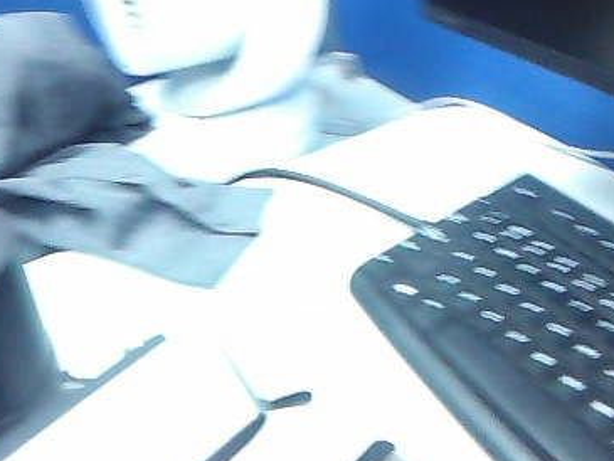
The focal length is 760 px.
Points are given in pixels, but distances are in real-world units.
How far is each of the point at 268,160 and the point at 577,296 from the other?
1.010ft

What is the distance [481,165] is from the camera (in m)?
0.580

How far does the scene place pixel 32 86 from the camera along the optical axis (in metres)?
0.561

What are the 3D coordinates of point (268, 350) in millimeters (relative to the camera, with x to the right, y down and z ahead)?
(-22, 69, 441)

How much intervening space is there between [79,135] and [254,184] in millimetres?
146

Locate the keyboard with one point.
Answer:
(601, 379)

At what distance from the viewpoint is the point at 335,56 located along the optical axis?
2.813 feet

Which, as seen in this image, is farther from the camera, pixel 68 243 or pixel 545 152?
pixel 545 152

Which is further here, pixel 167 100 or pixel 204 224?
pixel 167 100

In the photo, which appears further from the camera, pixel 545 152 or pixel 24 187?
pixel 545 152

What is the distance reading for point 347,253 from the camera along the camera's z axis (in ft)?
1.665

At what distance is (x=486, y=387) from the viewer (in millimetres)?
379

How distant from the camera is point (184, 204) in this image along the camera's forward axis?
0.529 m

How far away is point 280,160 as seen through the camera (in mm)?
651

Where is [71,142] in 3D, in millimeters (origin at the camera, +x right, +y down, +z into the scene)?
(-184, -69, 596)

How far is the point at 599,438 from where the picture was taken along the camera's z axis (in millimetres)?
346

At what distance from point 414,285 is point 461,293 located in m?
0.028

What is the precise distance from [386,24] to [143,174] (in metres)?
0.356
